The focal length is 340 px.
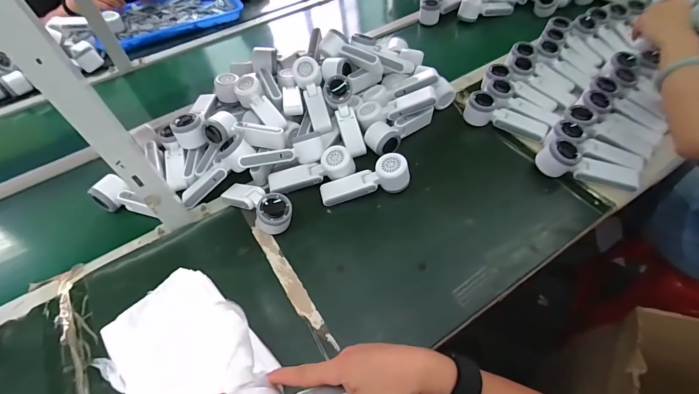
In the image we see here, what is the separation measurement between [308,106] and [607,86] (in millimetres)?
606

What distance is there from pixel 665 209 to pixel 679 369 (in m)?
0.38

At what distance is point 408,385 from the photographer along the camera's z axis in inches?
12.44

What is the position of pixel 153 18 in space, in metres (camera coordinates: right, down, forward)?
(-0.664, -0.601, 1.149)

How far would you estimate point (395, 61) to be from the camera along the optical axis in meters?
0.72

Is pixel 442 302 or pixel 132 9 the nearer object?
pixel 442 302

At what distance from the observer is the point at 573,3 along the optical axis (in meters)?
0.99

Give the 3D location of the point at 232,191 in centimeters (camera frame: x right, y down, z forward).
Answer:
(-21.9, -1.0, 63.6)

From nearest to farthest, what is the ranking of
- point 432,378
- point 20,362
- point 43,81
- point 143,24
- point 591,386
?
point 432,378, point 43,81, point 20,362, point 591,386, point 143,24

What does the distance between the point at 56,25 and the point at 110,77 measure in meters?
0.28

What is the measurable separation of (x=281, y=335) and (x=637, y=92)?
827 mm

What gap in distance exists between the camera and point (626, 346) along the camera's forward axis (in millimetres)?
580

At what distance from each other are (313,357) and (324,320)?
5.2 cm

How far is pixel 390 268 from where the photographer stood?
55.4cm

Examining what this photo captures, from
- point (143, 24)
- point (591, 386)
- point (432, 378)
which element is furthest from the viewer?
point (143, 24)

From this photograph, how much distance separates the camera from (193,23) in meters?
1.10

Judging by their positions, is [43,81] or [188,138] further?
[188,138]

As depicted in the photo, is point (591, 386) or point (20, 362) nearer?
point (20, 362)

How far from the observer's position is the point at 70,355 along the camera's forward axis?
49.9 cm

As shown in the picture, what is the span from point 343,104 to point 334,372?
51.2 centimetres

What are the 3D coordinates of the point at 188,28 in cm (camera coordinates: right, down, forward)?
(-52.0, -54.5, 110.0)

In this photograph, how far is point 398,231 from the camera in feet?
1.96

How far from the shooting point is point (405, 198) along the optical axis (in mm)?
637
